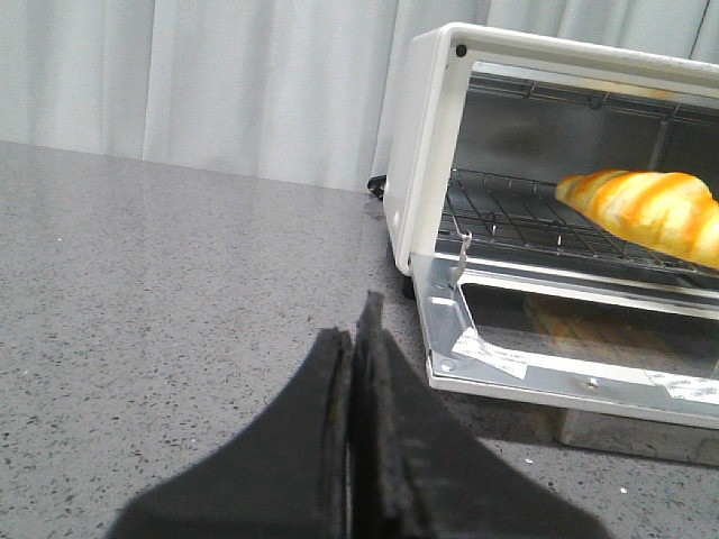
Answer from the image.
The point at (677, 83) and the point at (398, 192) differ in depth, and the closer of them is the point at (677, 83).
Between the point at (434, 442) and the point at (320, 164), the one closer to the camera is the point at (434, 442).
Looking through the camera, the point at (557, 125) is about 23.7 in away.
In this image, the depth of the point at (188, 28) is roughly 27.3 in.
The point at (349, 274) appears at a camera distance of 18.4 in.
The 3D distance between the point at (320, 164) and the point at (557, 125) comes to 12.4 in.
